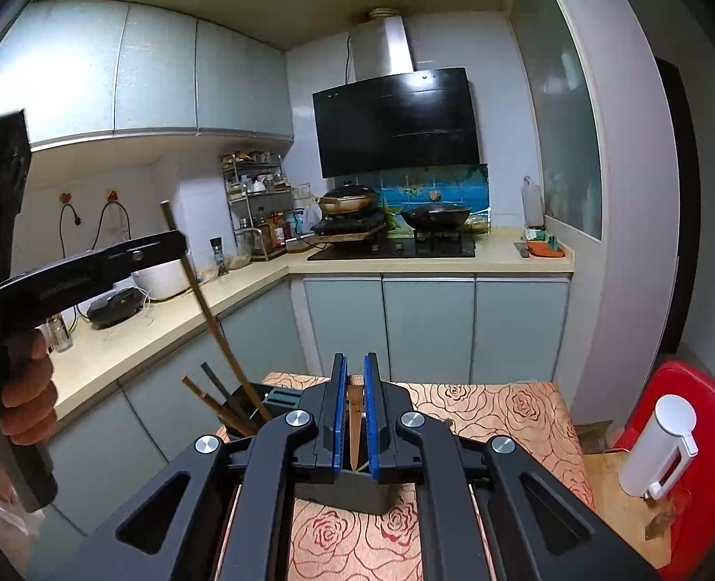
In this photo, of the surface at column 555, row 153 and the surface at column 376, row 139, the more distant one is the surface at column 376, row 139.
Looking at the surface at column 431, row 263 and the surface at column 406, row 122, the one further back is the surface at column 406, row 122.
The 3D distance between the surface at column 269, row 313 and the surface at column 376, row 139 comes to 100 cm.
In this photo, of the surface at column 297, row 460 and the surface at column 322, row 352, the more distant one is the surface at column 322, row 352.
